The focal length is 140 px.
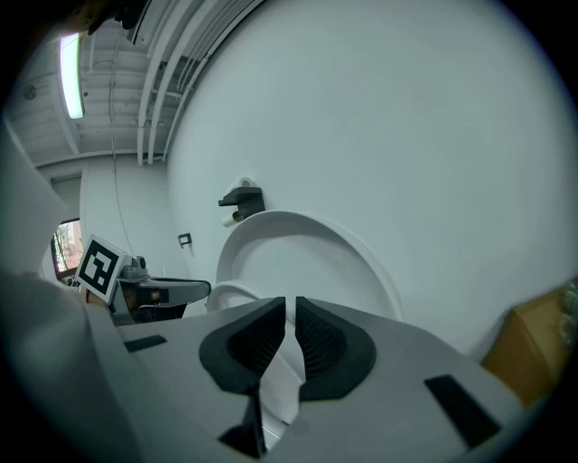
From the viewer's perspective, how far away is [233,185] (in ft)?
1.536

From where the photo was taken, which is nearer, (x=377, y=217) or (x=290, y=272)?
(x=290, y=272)

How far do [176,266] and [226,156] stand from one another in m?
2.105

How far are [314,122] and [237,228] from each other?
33.5 cm

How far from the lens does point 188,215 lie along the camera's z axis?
1092mm

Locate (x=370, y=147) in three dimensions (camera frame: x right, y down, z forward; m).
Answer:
(0.177, -0.181, 0.247)

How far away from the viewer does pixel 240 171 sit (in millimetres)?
528

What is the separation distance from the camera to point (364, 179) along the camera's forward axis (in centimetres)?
27.1

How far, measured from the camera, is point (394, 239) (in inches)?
9.98

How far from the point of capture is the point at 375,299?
0.117 meters

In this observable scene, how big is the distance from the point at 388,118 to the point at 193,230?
1368 millimetres

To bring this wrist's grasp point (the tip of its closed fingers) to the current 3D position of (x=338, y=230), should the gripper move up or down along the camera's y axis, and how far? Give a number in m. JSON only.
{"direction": "up", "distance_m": 0.054}

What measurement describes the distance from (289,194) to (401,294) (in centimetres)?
40.0

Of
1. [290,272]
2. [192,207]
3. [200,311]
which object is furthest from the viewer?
[192,207]

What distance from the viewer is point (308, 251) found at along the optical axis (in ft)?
0.577

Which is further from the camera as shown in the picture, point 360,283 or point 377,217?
point 377,217

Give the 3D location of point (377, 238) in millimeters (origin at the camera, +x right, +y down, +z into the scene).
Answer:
(196, 17, 277)

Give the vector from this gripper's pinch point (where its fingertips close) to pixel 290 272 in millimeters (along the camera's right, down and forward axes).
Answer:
(8, 8, 88)

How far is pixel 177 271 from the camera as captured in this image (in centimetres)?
175.8

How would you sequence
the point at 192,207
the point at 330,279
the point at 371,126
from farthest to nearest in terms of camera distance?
1. the point at 192,207
2. the point at 371,126
3. the point at 330,279

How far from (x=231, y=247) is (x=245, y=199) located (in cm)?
26.8

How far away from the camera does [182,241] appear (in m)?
1.168

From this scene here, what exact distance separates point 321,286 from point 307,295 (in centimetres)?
2.9

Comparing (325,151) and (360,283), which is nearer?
(360,283)

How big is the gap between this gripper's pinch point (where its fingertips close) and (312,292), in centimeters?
8.2

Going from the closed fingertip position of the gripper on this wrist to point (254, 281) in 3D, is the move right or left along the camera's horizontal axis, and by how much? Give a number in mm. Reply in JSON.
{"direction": "left", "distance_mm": 59}

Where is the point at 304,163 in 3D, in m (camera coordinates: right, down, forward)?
(0.042, -0.185, 0.351)
